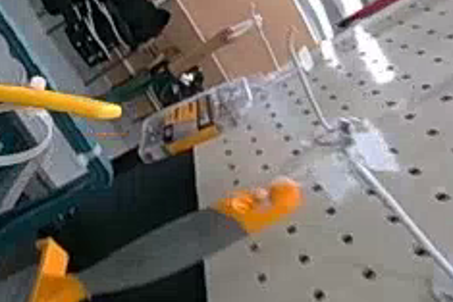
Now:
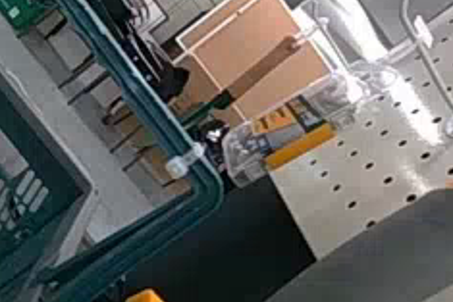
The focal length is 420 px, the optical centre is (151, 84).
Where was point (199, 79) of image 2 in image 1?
[180, 23]
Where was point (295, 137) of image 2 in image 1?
[191, 132]
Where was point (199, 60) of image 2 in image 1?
[181, 4]
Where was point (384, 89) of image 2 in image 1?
[267, 101]
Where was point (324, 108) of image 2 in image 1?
[219, 111]
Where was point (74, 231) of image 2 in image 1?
[17, 184]
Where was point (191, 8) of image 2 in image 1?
out of view
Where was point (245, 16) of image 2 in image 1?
out of view
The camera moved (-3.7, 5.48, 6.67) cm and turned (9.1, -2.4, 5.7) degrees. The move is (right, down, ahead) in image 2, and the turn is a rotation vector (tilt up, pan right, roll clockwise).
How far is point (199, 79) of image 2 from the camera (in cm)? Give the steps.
Same point in image 1: (180, 23)
Lens distortion: small
With the camera's turn undone = (180, 23) rotated by (-9.1, 2.4, -5.7) degrees = (194, 87)
Shift in y = 87 - 79 = 8 px, too small to triangulate
Estimated depth ≈ 380.7 cm
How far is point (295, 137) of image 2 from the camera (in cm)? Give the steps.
Same point in image 1: (191, 132)
Lens distortion: small
With the camera's turn undone = (191, 132) rotated by (-9.1, 2.4, -5.7) degrees = (219, 196)
Shift in x = 219 - 295 = -76 px
Pixels from centre = 219 - 151 = 68 px
Depth = (focal length × move right - pixels from centre × move ahead) / shift = (420 × (-3.7) - 68 × 6.67) / (-76) = (-1554 - 453.56) / (-76) = -2007.56 / (-76) = 26.4 cm
